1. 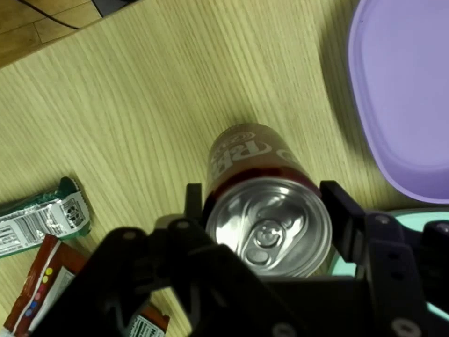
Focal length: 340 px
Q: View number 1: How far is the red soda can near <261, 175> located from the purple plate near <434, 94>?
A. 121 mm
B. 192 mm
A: B. 192 mm
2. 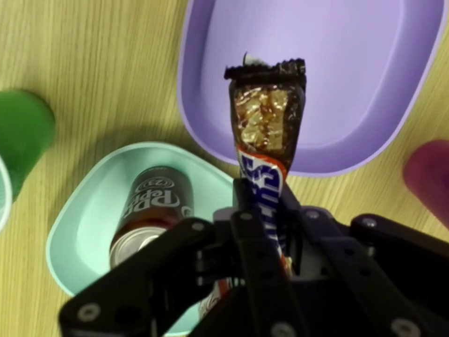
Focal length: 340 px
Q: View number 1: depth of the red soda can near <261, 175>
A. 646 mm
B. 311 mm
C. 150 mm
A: C. 150 mm
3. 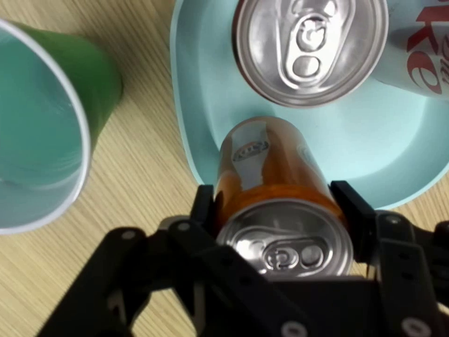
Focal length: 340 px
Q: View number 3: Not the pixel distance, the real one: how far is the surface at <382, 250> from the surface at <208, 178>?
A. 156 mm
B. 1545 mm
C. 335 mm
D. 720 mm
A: A. 156 mm
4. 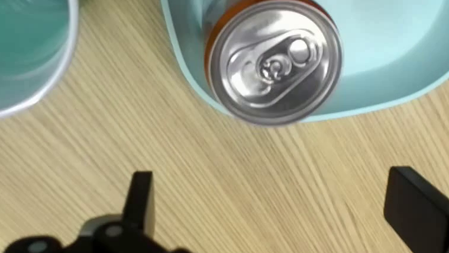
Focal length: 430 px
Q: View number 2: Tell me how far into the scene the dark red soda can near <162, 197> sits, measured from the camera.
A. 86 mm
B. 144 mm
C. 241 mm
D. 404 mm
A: C. 241 mm
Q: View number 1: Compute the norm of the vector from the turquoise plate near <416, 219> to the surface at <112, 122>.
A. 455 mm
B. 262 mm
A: B. 262 mm
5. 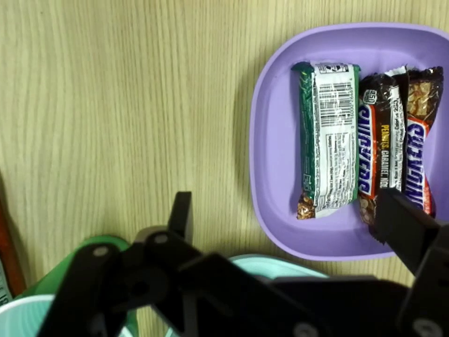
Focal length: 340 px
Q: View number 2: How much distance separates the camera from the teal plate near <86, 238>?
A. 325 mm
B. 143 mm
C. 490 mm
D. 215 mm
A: A. 325 mm
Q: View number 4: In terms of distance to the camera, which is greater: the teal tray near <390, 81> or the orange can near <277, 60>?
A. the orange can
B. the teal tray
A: B. the teal tray
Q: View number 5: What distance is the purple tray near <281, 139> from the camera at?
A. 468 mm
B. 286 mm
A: B. 286 mm
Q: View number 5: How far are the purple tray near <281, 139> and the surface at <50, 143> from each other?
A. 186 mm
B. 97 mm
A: A. 186 mm
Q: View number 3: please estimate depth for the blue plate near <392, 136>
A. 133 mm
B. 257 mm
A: B. 257 mm
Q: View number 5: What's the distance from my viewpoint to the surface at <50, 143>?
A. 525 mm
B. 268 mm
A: B. 268 mm
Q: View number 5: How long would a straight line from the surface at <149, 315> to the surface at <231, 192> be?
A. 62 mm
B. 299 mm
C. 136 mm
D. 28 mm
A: C. 136 mm
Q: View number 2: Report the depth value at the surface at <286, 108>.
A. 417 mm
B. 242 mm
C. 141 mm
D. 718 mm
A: C. 141 mm
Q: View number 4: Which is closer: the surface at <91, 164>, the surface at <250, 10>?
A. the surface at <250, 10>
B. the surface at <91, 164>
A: A. the surface at <250, 10>
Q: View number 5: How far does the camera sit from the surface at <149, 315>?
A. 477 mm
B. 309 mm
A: B. 309 mm
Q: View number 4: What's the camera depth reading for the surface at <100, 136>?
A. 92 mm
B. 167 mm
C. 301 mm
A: C. 301 mm
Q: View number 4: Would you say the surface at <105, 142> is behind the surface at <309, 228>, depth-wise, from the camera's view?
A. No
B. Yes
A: A. No
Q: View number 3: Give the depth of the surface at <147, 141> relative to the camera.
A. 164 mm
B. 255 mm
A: B. 255 mm
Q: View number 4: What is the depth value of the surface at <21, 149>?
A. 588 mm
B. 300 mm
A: B. 300 mm
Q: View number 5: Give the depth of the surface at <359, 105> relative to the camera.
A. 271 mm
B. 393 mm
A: A. 271 mm
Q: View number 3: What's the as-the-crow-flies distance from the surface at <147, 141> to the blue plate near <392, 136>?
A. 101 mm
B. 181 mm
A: B. 181 mm
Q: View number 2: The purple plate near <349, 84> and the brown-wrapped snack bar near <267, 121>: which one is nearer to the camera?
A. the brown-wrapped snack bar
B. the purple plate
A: A. the brown-wrapped snack bar
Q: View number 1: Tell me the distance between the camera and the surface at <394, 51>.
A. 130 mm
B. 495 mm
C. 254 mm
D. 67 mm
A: C. 254 mm
